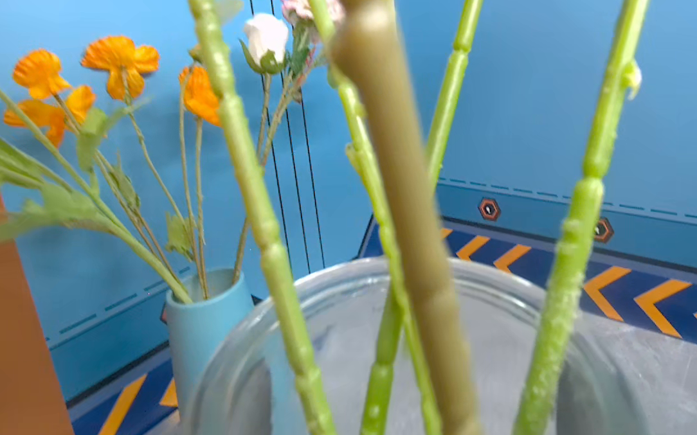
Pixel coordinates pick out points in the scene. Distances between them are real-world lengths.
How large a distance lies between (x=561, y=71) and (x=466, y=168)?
0.820ft

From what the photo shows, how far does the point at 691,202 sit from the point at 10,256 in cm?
83.6

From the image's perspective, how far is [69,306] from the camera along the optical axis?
21.89 inches

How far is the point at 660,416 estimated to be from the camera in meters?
0.49

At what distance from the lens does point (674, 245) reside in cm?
60.3

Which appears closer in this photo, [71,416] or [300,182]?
[71,416]

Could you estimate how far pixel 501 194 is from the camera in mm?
776

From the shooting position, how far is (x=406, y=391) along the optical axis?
0.289 ft

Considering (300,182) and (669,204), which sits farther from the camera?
(300,182)

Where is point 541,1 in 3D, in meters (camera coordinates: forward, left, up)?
(0.603, -0.303, 0.317)

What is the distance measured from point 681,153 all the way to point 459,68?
2.114 ft

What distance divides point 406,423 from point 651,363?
0.64 m

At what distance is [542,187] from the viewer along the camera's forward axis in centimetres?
71.6

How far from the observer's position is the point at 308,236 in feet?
2.64

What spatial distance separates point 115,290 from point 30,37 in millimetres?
279

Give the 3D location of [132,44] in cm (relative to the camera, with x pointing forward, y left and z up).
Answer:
(50.9, 24.1, 18.8)

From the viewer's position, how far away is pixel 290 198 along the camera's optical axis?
757 mm

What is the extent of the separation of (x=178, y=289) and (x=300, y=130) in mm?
361

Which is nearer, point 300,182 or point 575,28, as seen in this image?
point 575,28

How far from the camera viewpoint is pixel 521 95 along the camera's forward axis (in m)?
0.68

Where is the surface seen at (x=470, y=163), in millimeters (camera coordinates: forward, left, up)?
(799, -236, 98)
